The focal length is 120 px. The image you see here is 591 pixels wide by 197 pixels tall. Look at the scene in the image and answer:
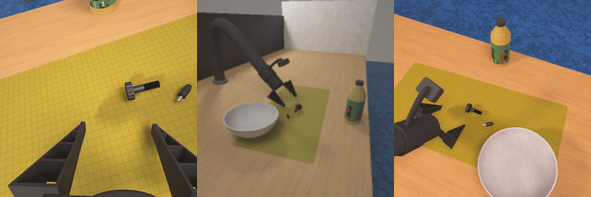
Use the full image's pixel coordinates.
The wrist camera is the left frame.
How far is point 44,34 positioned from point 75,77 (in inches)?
5.88

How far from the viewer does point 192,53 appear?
20.0cm

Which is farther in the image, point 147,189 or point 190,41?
point 190,41

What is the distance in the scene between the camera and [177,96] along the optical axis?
7.12 inches

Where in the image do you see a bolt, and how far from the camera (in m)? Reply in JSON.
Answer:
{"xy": [139, 88], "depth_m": 0.178}

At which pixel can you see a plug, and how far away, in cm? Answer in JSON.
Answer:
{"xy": [184, 92], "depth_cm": 17.0}

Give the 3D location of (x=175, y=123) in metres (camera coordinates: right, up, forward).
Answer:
(0.110, -0.035, 0.168)

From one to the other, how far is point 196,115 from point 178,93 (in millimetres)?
39

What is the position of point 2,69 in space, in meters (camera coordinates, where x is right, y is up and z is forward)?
(-0.201, 0.062, 0.282)

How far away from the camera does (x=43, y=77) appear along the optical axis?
0.250 metres

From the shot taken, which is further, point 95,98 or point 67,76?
point 67,76

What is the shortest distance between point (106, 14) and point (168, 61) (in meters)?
0.176

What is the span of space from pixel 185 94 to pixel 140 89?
0.064 m

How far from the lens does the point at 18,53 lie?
0.290 m

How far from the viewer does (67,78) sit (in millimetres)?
237

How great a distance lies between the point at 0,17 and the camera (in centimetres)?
167.7

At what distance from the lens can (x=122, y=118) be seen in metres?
0.188

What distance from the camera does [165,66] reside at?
0.203 metres
